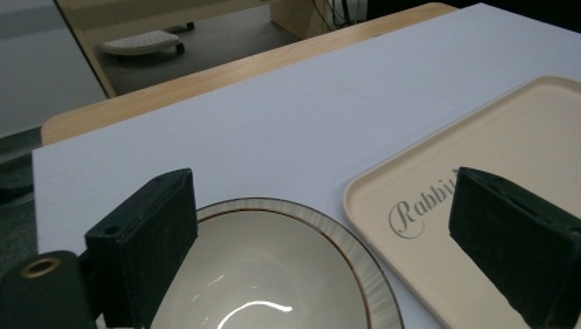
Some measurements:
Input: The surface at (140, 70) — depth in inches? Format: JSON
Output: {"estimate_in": 60.0}
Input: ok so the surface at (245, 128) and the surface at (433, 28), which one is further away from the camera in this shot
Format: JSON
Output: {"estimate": "surface at (433, 28)"}
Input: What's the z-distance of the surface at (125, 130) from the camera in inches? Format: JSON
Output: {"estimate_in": 13.2}
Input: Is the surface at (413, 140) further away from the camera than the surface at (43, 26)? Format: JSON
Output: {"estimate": false}
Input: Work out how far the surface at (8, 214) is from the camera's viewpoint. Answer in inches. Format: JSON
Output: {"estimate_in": 44.5}
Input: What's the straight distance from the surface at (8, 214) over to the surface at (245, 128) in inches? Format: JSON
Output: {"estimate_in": 51.9}
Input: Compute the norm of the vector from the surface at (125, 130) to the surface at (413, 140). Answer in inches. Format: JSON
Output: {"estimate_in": 12.6}
